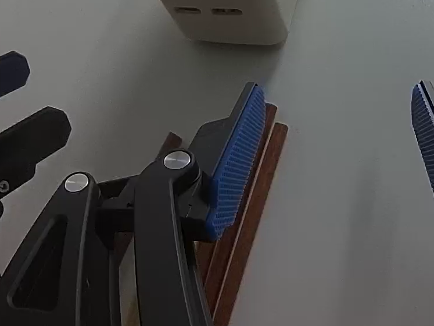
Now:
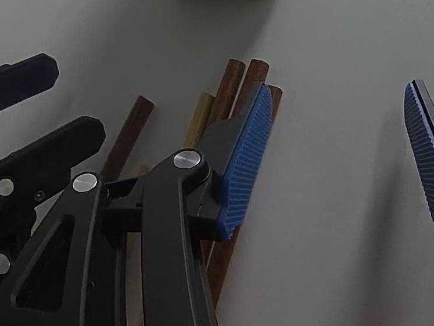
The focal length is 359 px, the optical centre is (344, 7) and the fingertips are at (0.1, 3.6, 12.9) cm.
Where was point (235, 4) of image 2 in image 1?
[247, 58]
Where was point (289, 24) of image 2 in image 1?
[292, 74]
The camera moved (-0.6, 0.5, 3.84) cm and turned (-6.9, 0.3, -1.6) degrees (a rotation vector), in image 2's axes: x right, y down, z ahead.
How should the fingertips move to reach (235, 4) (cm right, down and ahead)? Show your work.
Same point in image 1: (247, 58)
Lens distortion: small
With the camera's turn undone = (247, 58) rotated by (6.9, -0.3, 1.6) degrees = (245, 12)
Parallax in x = 245 − 235 = 10 px
Pixels from centre = 245 − 344 = -99 px
Depth = (focal length × move right − pixels from centre × move ahead) ÷ parallax = (359 × (-0.6) − (-99) × 3.84) ÷ 10 = (-215.4 − (-380.16)) ÷ 10 = 164.76 ÷ 10 = 16.5 cm
Right of the camera ≈ -5.2 cm
Down from the camera ≈ -0.1 cm
From the fingertips = (right, down, depth) − fingertips = (-5.2, -0.1, 16.5) − (0.1, 3.6, 12.9) = (-5.3, -3.7, 3.6) cm
Between the fingers? no
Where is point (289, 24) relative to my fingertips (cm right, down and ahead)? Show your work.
Same point in image 1: (292, 74)
Lens distortion: small
With the camera's turn undone = (292, 74) rotated by (6.9, -0.3, 1.6) degrees = (290, 29)
Parallax in y = 29 − 24 = 5 px, too small to triangulate
Depth by eye ≈ 15.9 cm
Right of the camera = (x − centre x) × depth ÷ focal length = (289 − 344) × 15.9 ÷ 359 = -2.4 cm
Down from the camera = (y − centre y) × depth ÷ focal length = (24 − 7) × 15.9 ÷ 359 = 0.8 cm
From the fingertips = (right, down, depth) − fingertips = (-2.4, 0.8, 15.9) − (0.1, 3.6, 12.9) = (-2.5, -2.8, 3.0) cm
Between the fingers? no
